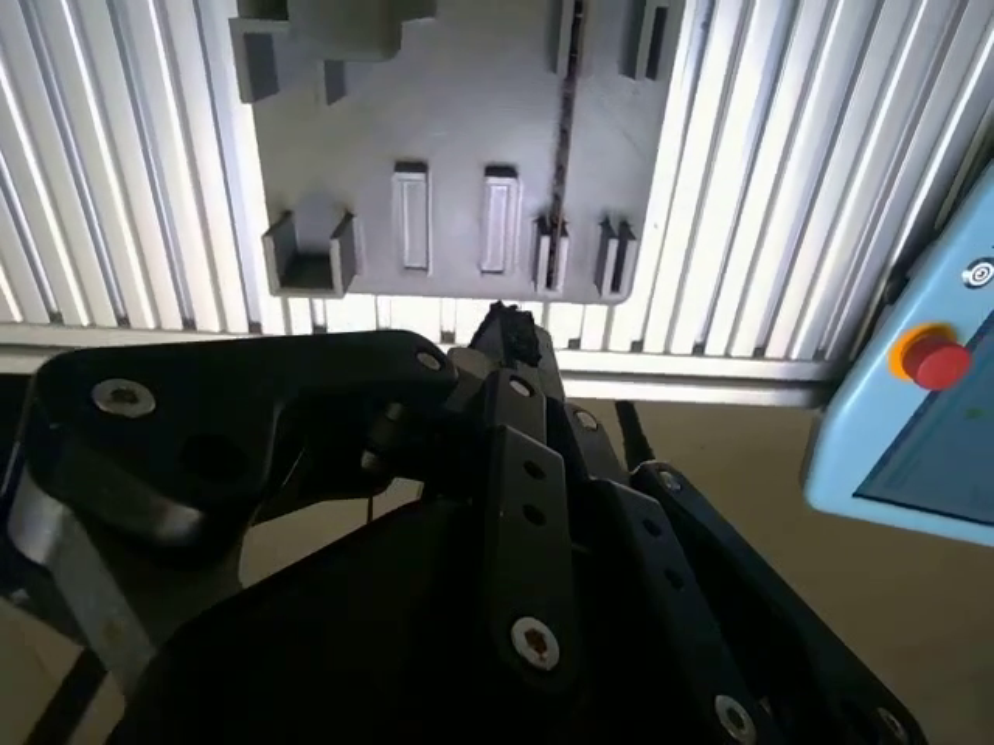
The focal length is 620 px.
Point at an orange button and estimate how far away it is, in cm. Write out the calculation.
Position in the image: (934, 360)
Edge pixels: (915, 339), (956, 381)
Size in the image = sqrt((956 - 915)**2 + (381 - 339)**2) = 59 px
True size ~ 3.1 cm
Distance = focal length * true size / size in the image = 620 * 3.1 / 59 = 32.6 cm
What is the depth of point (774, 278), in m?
0.362
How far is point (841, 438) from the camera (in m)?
0.373
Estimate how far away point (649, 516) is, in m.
0.095
